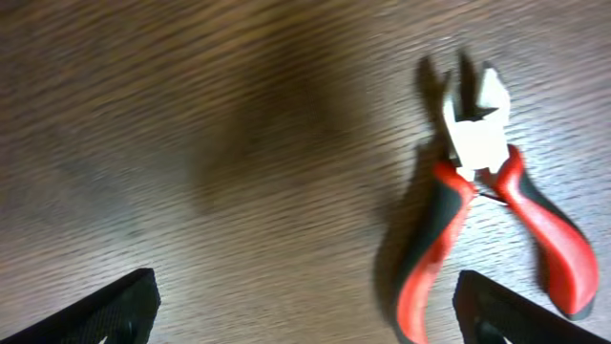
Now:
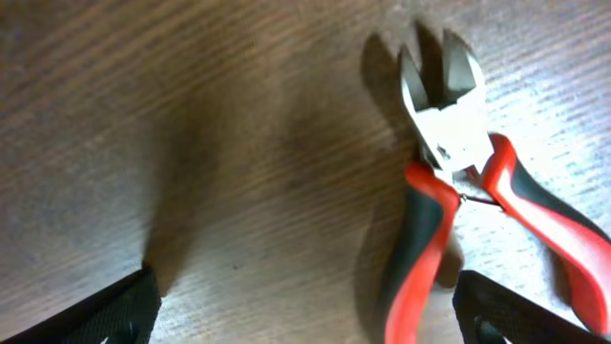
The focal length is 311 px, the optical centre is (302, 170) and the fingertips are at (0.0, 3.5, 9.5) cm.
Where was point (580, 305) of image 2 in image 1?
[555, 292]
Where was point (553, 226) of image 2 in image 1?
[546, 225]
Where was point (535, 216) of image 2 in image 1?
[533, 214]
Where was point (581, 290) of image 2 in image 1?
[558, 279]
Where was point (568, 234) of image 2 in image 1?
[556, 232]
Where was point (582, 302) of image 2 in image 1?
[557, 290]
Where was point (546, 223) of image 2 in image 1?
[541, 221]
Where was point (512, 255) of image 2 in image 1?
[506, 245]
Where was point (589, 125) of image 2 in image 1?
[579, 145]
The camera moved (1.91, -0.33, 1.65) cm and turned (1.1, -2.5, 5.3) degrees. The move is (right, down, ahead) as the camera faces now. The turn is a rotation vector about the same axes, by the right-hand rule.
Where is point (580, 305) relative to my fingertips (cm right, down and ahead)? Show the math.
Same point in image 1: (555, 292)
Lens distortion: small
Without the rotation = (555, 292) rotated by (-1.1, 2.5, -5.3) degrees = (591, 278)
Parallax in y = 278 − 305 = -27 px
Pixels from centre = 278 − 170 = 108 px
Depth = (focal length × move down − pixels from centre × move ahead) ÷ parallax = (311 × (-0.33) − 108 × 1.65) ÷ (-27) = (-102.63 − 178.2) ÷ (-27) = -280.83 ÷ (-27) = 10.4 cm
Right of the camera = (x − centre x) × depth ÷ focal length = (580 − 302) × 10.4 ÷ 311 = 9.3 cm
Down from the camera = (y − centre y) × depth ÷ focal length = (305 − 170) × 10.4 ÷ 311 = 4.5 cm
Offset = (right, down, depth) − fingertips = (9.3, 4.5, 10.4) − (0.0, 3.5, 9.5) = (9.3, 1.0, 0.9) cm
Would closing now pinch that exact spot? no
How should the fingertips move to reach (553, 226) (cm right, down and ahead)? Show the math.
Same point in image 1: (546, 225)
Lens distortion: small
Without the rotation = (546, 225) rotated by (-1.1, 2.5, -5.3) degrees = (574, 209)
Parallax in x = 574 − 553 = 21 px
Pixels from centre = 574 − 302 = 272 px
Depth = (focal length × move right − pixels from centre × move ahead) ÷ parallax = (311 × 1.91 − 272 × 1.65) ÷ 21 = (594.01 − 448.8) ÷ 21 = 145.21 ÷ 21 = 6.9 cm
Right of the camera = (x − centre x) × depth ÷ focal length = (553 − 302) × 6.9 ÷ 311 = 5.6 cm
Down from the camera = (y − centre y) × depth ÷ focal length = (226 − 170) × 6.9 ÷ 311 = 1.2 cm
Offset = (right, down, depth) − fingertips = (5.6, 1.2, 6.9) − (0.0, 3.5, 9.5) = (5.6, -2.3, -2.6) cm
Would closing now pinch that exact spot? no
